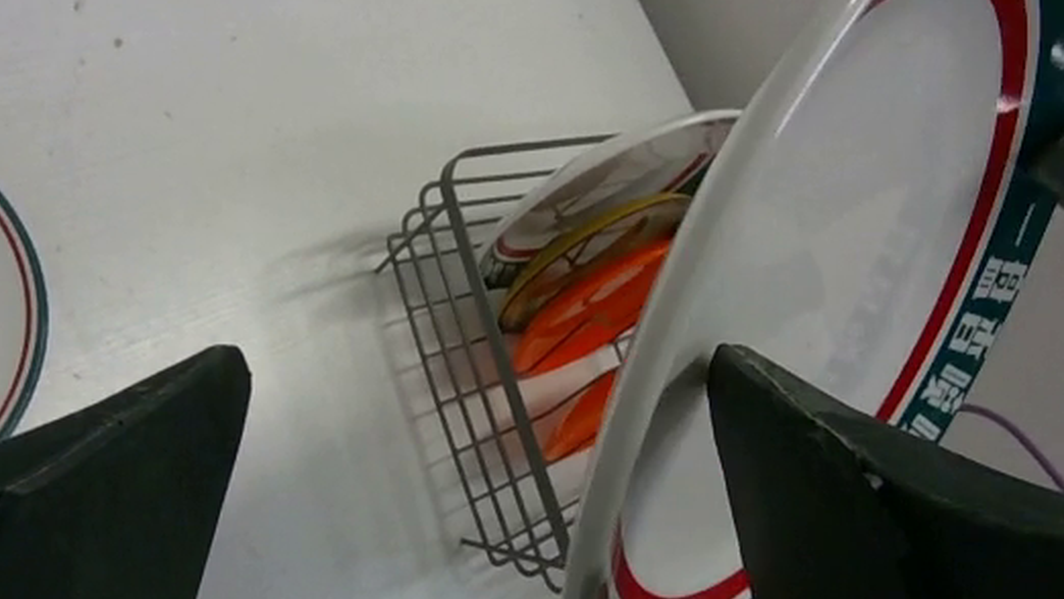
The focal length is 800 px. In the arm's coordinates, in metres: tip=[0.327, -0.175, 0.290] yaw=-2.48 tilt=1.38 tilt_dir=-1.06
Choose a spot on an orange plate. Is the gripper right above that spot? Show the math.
Orange plate: pixel (594, 306)
Where the gripper would land: (471, 363)
Offset right in the picture: about 0.232 m
Offset up in the picture: about 0.137 m
Picture right, in the arm's axes = (cos(yaw), sin(yaw)) = (cos(-2.48), sin(-2.48)) = (-0.789, -0.614)
Picture up, in the arm's axes = (-sin(yaw), cos(yaw)) = (0.614, -0.789)
Move = offset right * picture right + offset up * picture up = 0.232 * (-0.789, -0.614) + 0.137 * (0.614, -0.789) = (-0.099, -0.251) m
New position = tip + move = (0.327, -0.175) + (-0.099, -0.251) = (0.228, -0.426) m
Distance to move = sqrt((-0.099)^2 + (-0.251)^2) = 0.270 m
Lined up (within 0.02 m)? 0.270 >= 0.02, so no
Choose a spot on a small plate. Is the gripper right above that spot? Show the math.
Small plate: pixel (663, 157)
Where the gripper would land: (471, 363)
Offset right in the picture: about 0.243 m
Offset up in the picture: about 0.219 m
Picture right, in the arm's axes = (cos(yaw), sin(yaw)) = (cos(-2.48), sin(-2.48)) = (-0.789, -0.614)
Picture up, in the arm's axes = (-sin(yaw), cos(yaw)) = (0.614, -0.789)
Move = offset right * picture right + offset up * picture up = 0.243 * (-0.789, -0.614) + 0.219 * (0.614, -0.789) = (-0.057, -0.322) m
New position = tip + move = (0.327, -0.175) + (-0.057, -0.322) = (0.270, -0.497) m
Distance to move = sqrt((-0.057)^2 + (-0.322)^2) = 0.327 m
Lined up (within 0.02 m)? 0.327 >= 0.02, so no
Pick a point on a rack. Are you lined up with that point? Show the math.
Rack: pixel (471, 357)
Where the gripper would land: (471, 363)
Offset right in the picture: about 0.199 m
Offset up in the picture: about 0.120 m
Picture right, in the arm's axes = (cos(yaw), sin(yaw)) = (cos(-2.48), sin(-2.48)) = (-0.789, -0.614)
Picture up, in the arm's axes = (-sin(yaw), cos(yaw)) = (0.614, -0.789)
Move = offset right * picture right + offset up * picture up = 0.199 * (-0.789, -0.614) + 0.120 * (0.614, -0.789) = (-0.083, -0.217) m
New position = tip + move = (0.327, -0.175) + (-0.083, -0.217) = (0.244, -0.392) m
Distance to move = sqrt((-0.083)^2 + (-0.217)^2) = 0.232 m
Lined up (within 0.02 m)? 0.232 >= 0.02, so no
